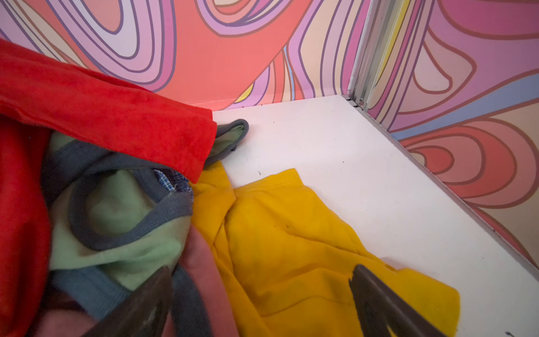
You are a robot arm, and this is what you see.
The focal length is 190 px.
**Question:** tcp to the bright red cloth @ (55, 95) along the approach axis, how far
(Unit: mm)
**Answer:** The bright red cloth @ (55, 95): 75 millimetres.

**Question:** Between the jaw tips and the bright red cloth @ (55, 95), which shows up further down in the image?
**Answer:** In the image, the jaw tips appear further down.

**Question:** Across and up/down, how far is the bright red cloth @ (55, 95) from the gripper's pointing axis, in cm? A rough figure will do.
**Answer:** Move the gripper 14 centimetres left and 7 centimetres up.

